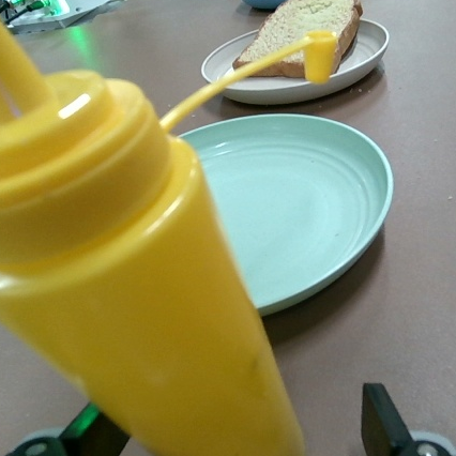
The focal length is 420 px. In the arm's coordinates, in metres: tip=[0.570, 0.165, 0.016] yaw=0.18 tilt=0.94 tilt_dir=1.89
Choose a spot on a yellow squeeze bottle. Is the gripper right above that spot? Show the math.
Yellow squeeze bottle: pixel (76, 209)
Going straight down, the gripper lands at: (250, 393)
Error right in the image ≈ 0.005 m (measured in the arm's xy plane; from this camera angle, the point appears left of the landing spot)
Error up in the image ≈ -0.033 m (measured in the arm's xy plane; from this camera angle, the point appears above the landing spot)
Image right, in the arm's axes = (cos(yaw), sin(yaw)) = (cos(0.18), sin(0.18)) = (0.984, 0.179)
Image up, in the arm's axes = (-sin(yaw), cos(yaw)) = (-0.179, 0.984)
Move = error right × image right + error up × image up = 0.005 × (0.984, 0.179) + (-0.033) × (-0.179, 0.984) = (0.011, -0.032) m
Target = tip + move = (0.570, 0.165) + (0.011, -0.032) = (0.581, 0.133) m
Distance to move = √(0.011² + (-0.032)²) = 0.034 m
Lined up (within 0.02 m)? 0.034 ≥ 0.02, so no
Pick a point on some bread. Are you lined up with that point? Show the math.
Bread: pixel (335, 11)
Going straight down, the gripper lands at: (250, 393)
Error right in the image ≈ 0.084 m
Error up in the image ≈ 0.431 m
Image right, in the arm's axes = (cos(yaw), sin(yaw)) = (cos(0.18), sin(0.18)) = (0.984, 0.179)
Image up, in the arm's axes = (-sin(yaw), cos(yaw)) = (-0.179, 0.984)
Move = error right × image right + error up × image up = 0.084 × (0.984, 0.179) + 0.431 × (-0.179, 0.984) = (0.006, 0.439) m
Target = tip + move = (0.570, 0.165) + (0.006, 0.439) = (0.576, 0.604) m
Distance to move = √(0.006² + 0.439²) = 0.439 m
Lined up (within 0.02 m)? 0.439 ≥ 0.02, so no
